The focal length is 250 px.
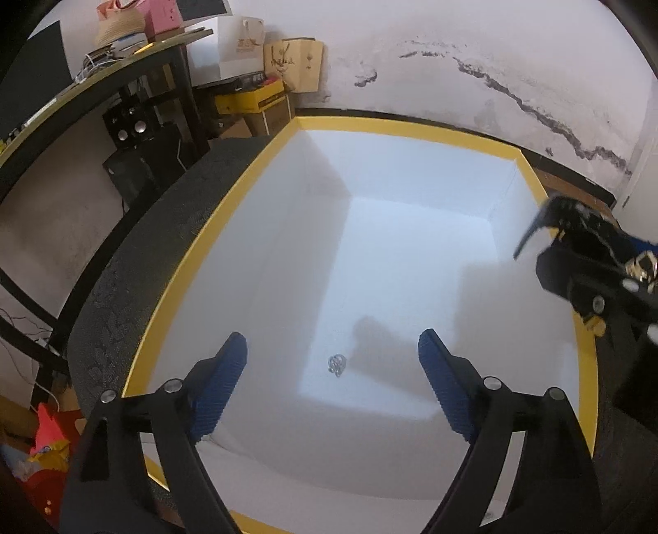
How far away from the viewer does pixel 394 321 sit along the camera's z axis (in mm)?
211

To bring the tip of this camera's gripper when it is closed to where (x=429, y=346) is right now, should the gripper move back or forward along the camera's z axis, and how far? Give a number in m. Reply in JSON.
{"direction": "back", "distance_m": 0.031}

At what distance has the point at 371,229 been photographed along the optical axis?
273 millimetres

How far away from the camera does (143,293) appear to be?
247 millimetres

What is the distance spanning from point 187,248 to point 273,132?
113.2 cm

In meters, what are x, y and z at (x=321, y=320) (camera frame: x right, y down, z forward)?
(-0.007, 0.047, 0.216)

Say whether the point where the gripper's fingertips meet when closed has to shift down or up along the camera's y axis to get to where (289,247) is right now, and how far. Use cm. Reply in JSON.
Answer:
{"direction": "up", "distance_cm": 5.4}

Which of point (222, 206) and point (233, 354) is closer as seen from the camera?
point (233, 354)

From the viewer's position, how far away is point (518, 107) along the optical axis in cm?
92.6

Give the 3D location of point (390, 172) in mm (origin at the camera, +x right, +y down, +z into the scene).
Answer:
(67, -102, 259)

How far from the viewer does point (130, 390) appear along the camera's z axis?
8.5 centimetres

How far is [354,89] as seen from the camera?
1.245m

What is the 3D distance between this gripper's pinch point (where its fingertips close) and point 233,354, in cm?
5.2

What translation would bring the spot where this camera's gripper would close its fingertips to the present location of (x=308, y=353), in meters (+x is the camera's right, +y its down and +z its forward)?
(-0.018, 0.037, 0.069)

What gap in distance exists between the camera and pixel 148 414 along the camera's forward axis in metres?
0.053

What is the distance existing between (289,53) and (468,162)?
4.512 feet

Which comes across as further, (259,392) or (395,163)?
(395,163)

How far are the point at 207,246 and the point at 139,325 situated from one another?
0.177 m

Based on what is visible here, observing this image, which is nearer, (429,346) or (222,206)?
(429,346)

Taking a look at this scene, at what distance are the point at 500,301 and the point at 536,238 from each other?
0.076 metres

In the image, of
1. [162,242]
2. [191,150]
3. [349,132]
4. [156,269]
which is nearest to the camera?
[349,132]

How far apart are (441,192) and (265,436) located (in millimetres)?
296

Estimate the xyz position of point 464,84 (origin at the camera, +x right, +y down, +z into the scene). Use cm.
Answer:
(75.0, -101.0, 98.5)

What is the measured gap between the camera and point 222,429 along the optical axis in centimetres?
15.9

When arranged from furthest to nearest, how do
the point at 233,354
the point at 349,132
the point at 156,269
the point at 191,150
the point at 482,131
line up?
1. the point at 482,131
2. the point at 191,150
3. the point at 156,269
4. the point at 349,132
5. the point at 233,354

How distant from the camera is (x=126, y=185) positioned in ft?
2.590

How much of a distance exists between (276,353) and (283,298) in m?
0.053
